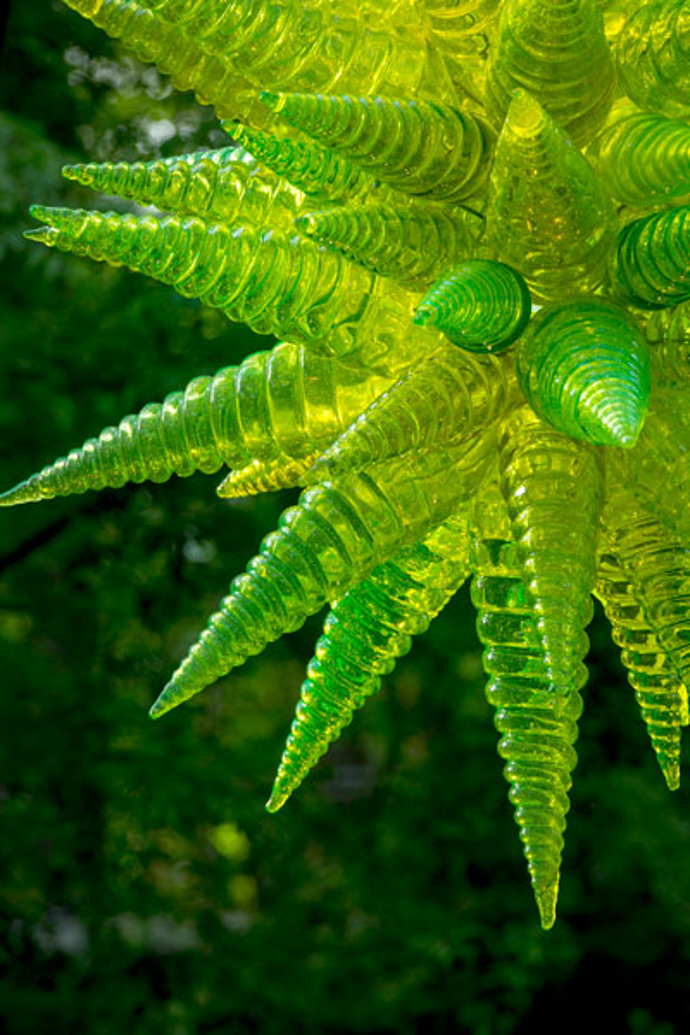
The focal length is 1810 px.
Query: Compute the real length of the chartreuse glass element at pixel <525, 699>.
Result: 0.50 m.
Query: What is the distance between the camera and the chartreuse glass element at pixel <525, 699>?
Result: 2.06 m.
